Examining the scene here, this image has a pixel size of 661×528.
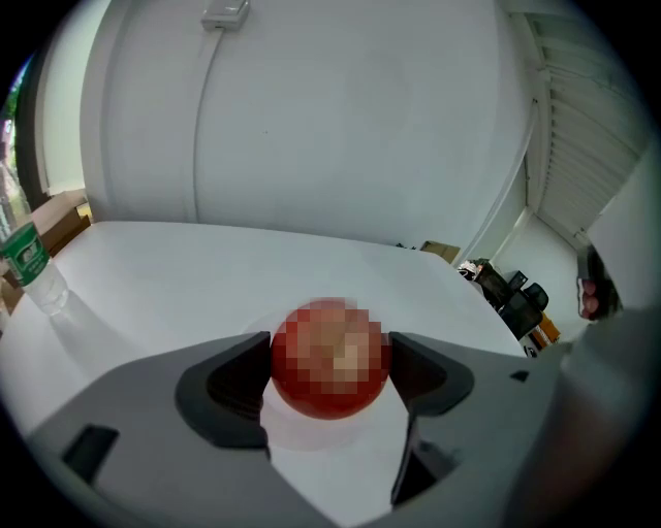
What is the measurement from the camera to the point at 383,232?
642 mm

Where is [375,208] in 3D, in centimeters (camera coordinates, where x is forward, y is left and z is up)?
(54.9, -16.4, 20.0)

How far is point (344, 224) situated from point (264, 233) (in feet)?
0.990

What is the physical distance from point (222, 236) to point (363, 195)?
430 millimetres

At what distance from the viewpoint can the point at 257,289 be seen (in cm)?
21.0

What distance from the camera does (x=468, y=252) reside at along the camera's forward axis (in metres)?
1.194

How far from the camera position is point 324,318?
3.11 inches

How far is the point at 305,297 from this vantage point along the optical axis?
8.88 inches

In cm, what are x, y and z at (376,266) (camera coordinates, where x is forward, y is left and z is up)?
(34.8, -10.4, -0.9)

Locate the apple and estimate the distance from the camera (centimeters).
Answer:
(331, 360), 6.5 centimeters

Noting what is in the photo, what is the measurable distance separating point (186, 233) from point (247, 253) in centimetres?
14.8

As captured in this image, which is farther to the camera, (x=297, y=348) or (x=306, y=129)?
(x=306, y=129)

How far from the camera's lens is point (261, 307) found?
19.0 centimetres

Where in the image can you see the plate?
(301, 432)

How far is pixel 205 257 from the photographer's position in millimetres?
220

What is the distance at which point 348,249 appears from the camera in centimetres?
37.4

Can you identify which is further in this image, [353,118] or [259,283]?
[353,118]

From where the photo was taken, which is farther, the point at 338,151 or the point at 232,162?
the point at 338,151

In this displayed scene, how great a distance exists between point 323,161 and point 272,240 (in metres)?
0.266
